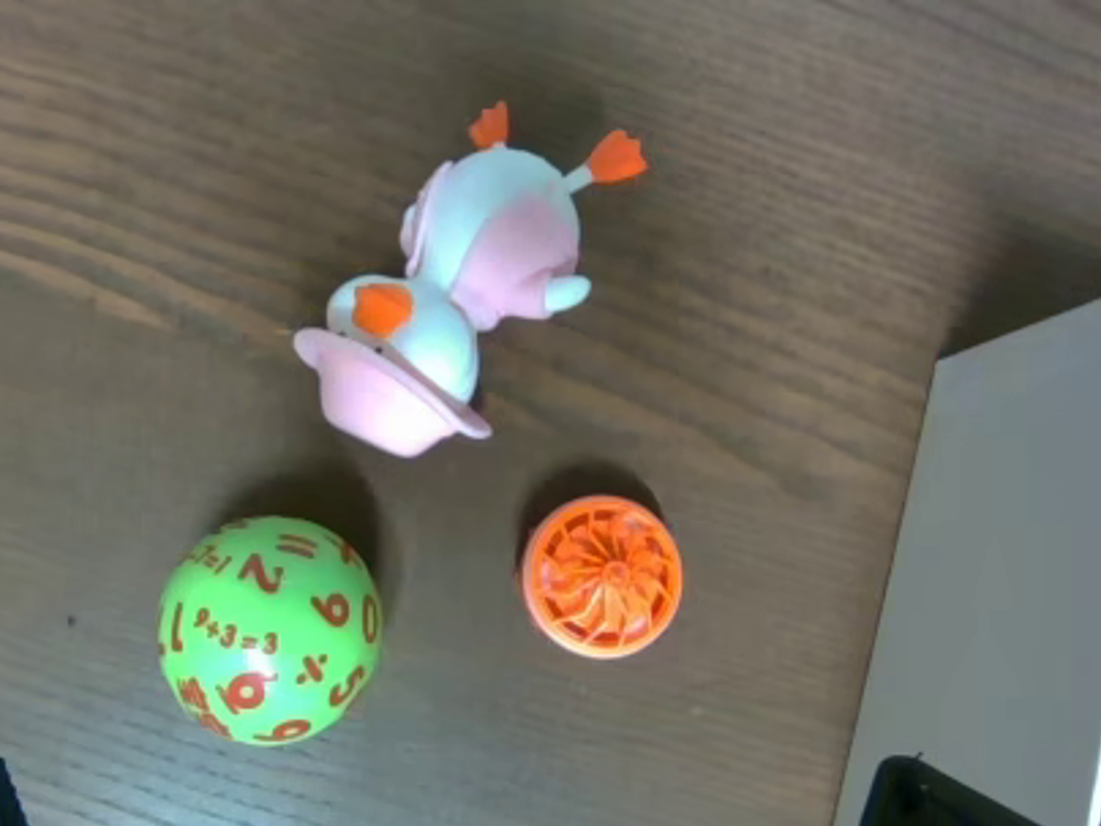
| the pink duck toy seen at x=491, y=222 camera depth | 0.267 m |
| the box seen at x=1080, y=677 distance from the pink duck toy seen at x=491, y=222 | 0.198 m |
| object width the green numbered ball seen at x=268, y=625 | 0.060 m |
